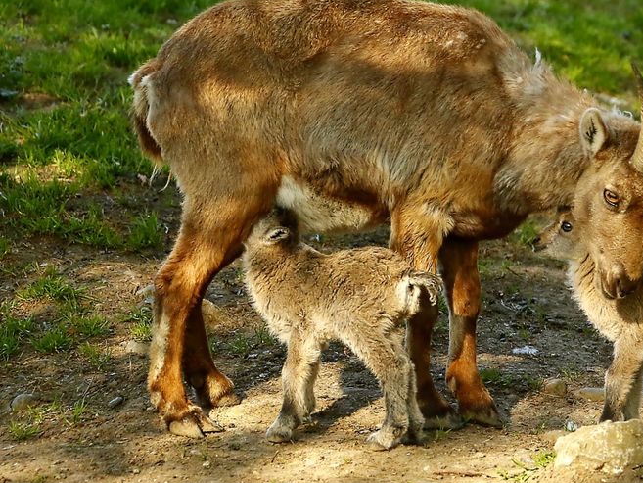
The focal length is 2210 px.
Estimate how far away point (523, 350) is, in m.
17.375
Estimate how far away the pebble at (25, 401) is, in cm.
1459.4
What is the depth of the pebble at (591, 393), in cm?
1555.9
